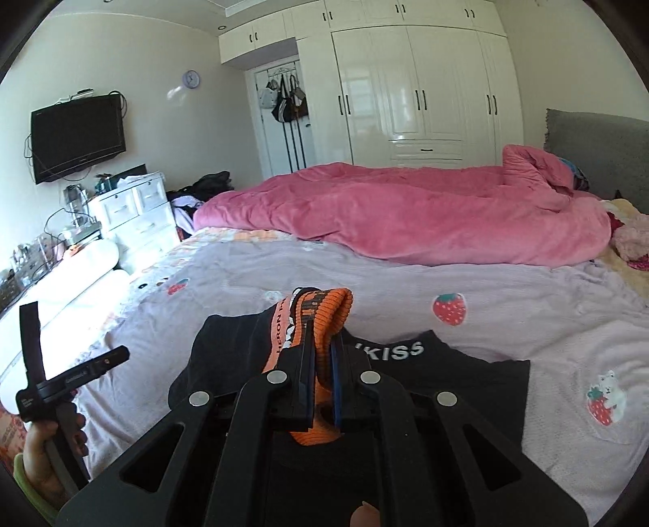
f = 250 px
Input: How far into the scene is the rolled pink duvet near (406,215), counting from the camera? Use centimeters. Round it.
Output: 51 cm
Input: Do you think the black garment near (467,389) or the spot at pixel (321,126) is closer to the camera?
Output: the black garment near (467,389)
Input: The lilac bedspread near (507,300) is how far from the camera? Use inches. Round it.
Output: 13 in
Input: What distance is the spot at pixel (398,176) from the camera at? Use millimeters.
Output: 1165 mm
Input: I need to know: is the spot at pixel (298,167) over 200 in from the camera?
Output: no
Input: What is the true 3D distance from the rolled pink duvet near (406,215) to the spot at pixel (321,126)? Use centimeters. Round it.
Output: 234 cm
